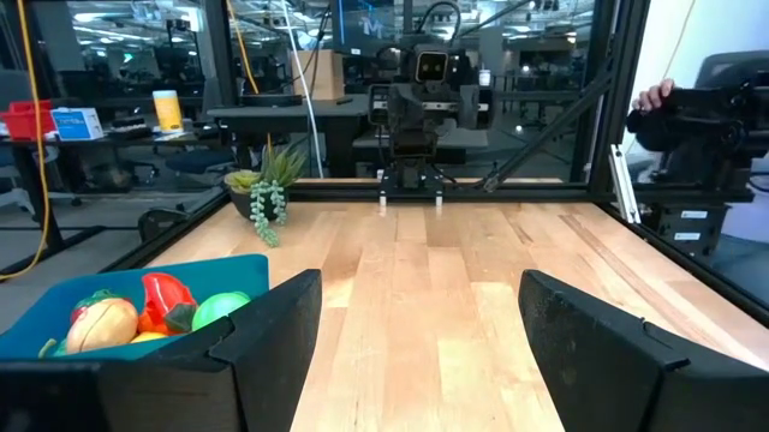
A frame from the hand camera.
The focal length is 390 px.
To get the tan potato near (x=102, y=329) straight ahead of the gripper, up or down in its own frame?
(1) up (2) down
(2)
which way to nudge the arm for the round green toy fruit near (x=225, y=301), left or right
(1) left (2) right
(1)
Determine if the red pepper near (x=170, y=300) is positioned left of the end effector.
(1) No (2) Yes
(2)
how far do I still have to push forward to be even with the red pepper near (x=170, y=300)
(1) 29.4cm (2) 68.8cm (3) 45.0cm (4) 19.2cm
(4)
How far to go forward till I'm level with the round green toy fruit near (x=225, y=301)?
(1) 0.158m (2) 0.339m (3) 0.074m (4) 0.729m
(1)
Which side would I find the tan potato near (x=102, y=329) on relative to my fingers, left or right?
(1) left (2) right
(1)
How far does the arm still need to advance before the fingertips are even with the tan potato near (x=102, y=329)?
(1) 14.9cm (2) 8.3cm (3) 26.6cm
(1)
